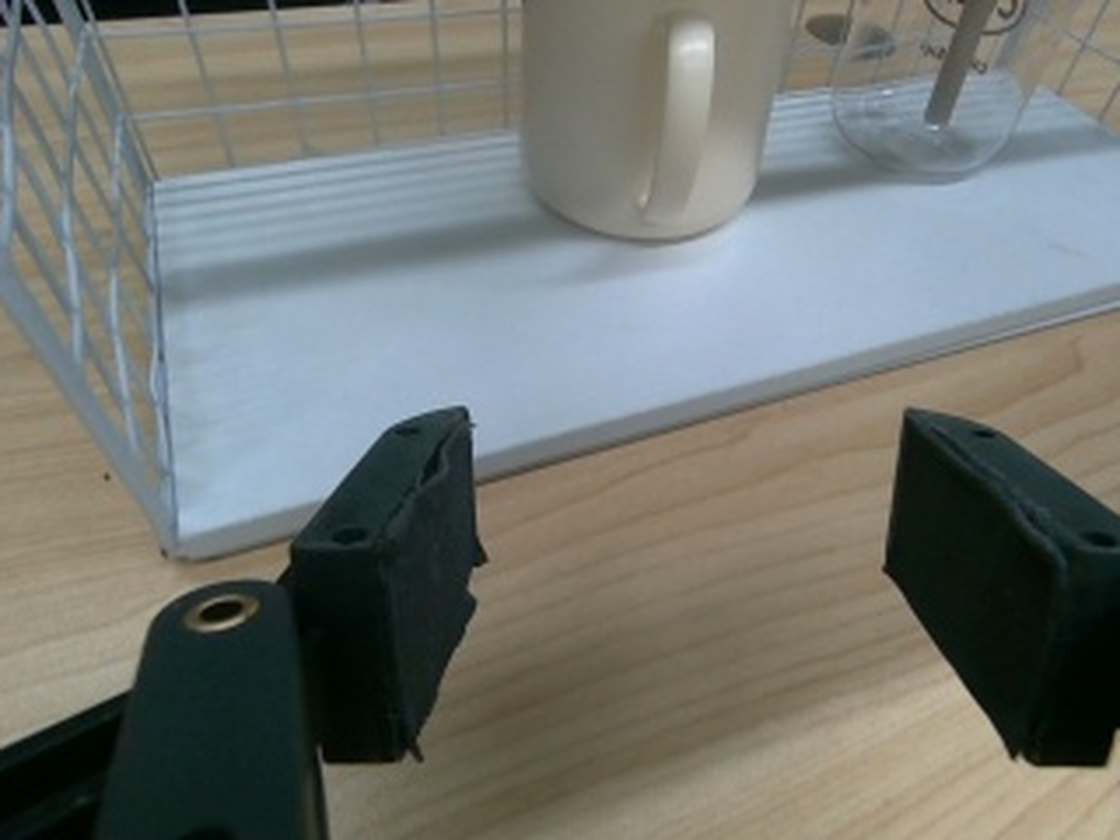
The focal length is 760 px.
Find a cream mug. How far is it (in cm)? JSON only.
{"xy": [649, 71], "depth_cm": 20.7}
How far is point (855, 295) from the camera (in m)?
0.250
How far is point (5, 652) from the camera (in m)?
0.166
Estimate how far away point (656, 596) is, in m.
0.189
